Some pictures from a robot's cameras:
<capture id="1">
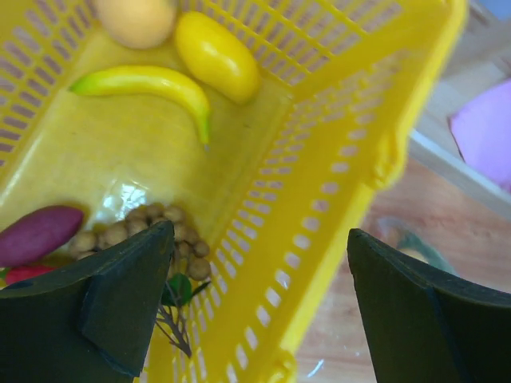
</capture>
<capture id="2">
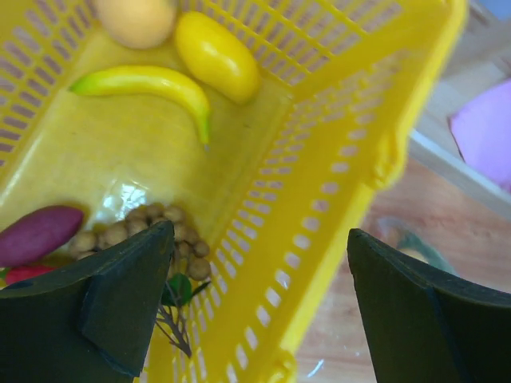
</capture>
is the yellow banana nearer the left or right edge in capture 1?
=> left
